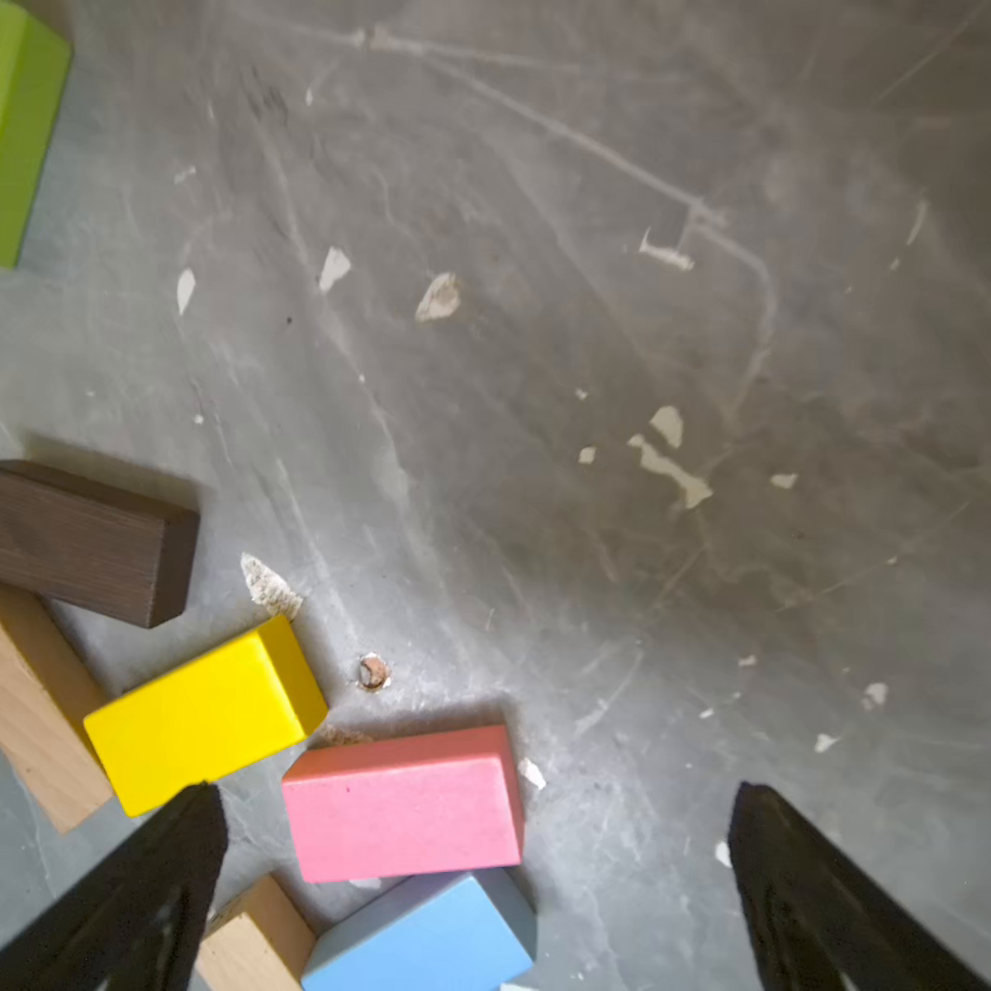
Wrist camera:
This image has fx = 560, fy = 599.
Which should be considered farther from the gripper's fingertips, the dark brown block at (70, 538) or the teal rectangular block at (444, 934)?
the dark brown block
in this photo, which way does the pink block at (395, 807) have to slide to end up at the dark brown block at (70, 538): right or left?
left
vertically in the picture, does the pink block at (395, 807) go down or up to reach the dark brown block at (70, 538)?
up
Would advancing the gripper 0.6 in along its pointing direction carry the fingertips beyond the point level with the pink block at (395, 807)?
no
